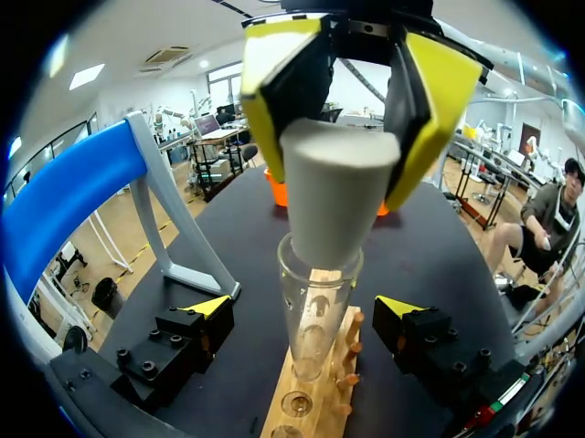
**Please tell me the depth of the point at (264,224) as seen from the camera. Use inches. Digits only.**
15.8

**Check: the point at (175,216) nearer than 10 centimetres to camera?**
No

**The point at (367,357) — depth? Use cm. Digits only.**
18.5

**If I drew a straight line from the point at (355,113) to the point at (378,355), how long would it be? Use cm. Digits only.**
377.0

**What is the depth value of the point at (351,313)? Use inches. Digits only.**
8.8

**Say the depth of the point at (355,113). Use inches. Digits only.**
120.2

